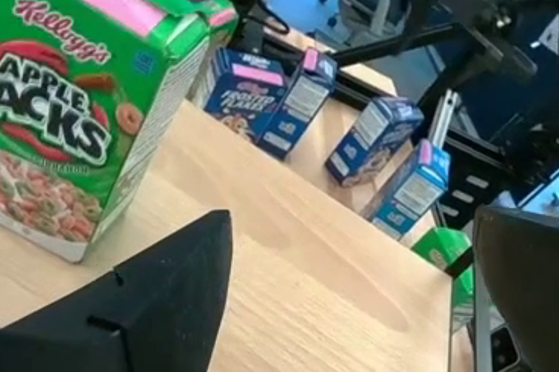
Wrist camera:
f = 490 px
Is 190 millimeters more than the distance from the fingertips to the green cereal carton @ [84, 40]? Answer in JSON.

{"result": true}

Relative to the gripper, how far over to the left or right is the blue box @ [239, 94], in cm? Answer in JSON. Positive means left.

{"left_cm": 8.1}

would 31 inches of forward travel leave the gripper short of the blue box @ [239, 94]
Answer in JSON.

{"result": false}

